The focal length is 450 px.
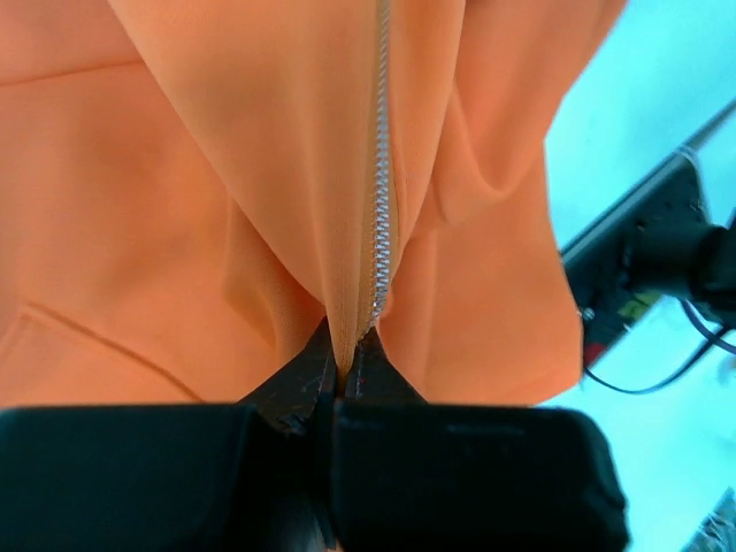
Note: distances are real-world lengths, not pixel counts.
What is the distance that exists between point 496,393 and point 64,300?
0.266 metres

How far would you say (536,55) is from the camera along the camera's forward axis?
25.7cm

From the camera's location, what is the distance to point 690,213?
42.4cm

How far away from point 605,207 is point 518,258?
4.87 inches

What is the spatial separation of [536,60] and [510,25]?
1.07 inches

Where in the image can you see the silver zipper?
[380,184]

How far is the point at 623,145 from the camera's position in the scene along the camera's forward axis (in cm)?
37.7

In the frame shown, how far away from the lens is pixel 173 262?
21.3 centimetres

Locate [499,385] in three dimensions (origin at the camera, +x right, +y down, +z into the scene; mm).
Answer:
(94, 75, 321)

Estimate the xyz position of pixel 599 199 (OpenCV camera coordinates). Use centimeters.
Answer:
(19.4, -6.8, 37.5)

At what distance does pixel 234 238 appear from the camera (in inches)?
7.99

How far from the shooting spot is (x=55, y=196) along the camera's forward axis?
19.0 cm

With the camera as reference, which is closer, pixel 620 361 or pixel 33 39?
pixel 33 39

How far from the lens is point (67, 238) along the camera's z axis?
0.194 meters

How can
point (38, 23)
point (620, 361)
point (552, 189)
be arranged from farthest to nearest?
point (620, 361) > point (552, 189) > point (38, 23)

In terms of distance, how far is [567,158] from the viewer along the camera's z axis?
0.348m

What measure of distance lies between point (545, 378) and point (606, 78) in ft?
0.785
